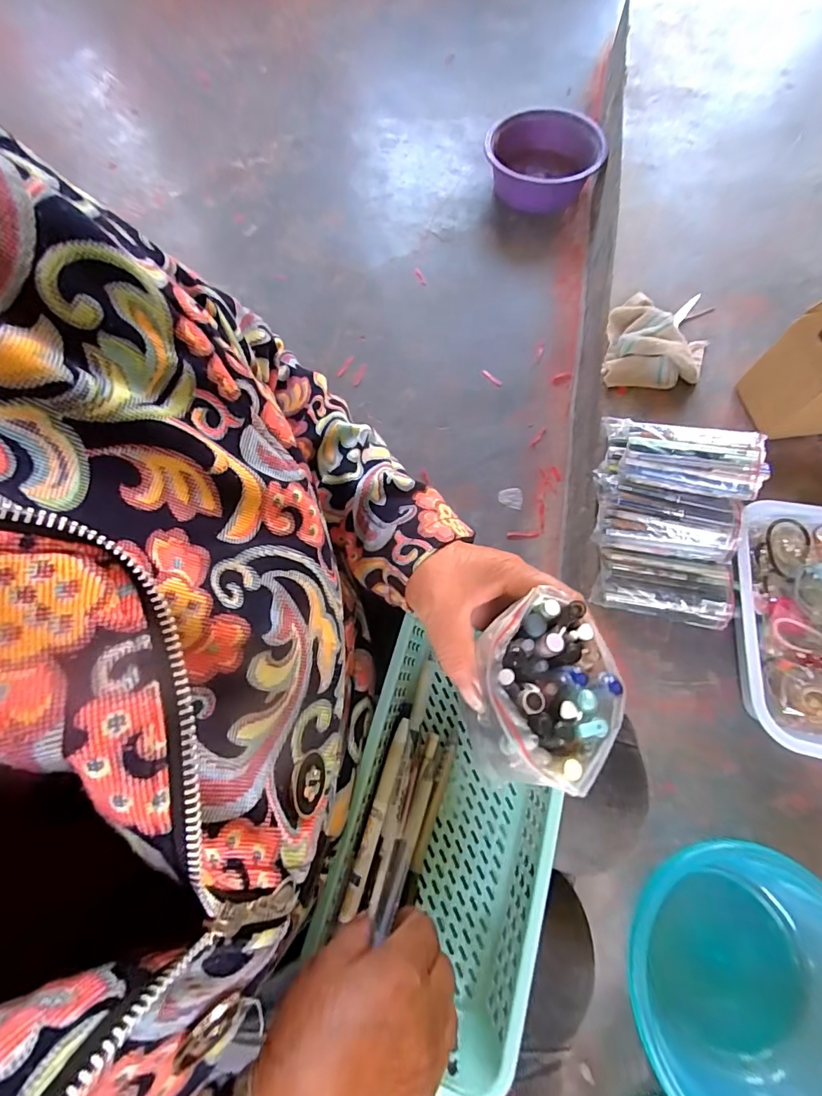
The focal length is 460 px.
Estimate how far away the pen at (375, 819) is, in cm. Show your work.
Opposite edges: (406, 719), (344, 922)
Actual span parallel to the image plane: about 14.2 cm
Apparent span = sqrt((406 - 344)^2 + (922 - 719)^2) = 212 px
Depth = focal length * actual span / apparent span = 460 * 14.2 / 212 = 30.8 cm
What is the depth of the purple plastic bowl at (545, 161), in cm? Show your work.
Opposite edges: (484, 152), (607, 152)
Actual span parallel to the image plane: about 29.3 cm
Apparent span = 607 - 484 = 123 px
Depth = focal length * actual span / apparent span = 460 * 29.3 / 123 = 109.6 cm
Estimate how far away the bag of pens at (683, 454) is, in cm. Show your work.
Opposite edges: (604, 451), (770, 470)
Actual span parallel to the image plane: about 21.5 cm
Apparent span = sqrt((770 - 604)^2 + (470 - 451)^2) = 167 px
Depth = focal length * actual span / apparent span = 460 * 21.5 / 167 = 59.2 cm
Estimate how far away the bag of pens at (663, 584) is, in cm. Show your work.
Opposite edges: (593, 584), (735, 602)
Actual span parallel to the image plane: about 18.5 cm
Apparent span = sqrt((735 - 593)^2 + (602 - 584)^2) = 143 px
Depth = focal length * actual span / apparent span = 460 * 18.5 / 143 = 59.5 cm
